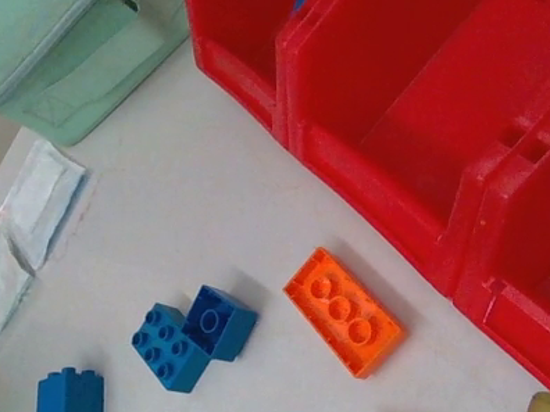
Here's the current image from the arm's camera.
### Depth reading at the block near (346, 315) (centimeters)?
26.6 centimeters

### Is the breadth of the block near (346, 315) smaller than 6 centimeters? Return a boolean.
true

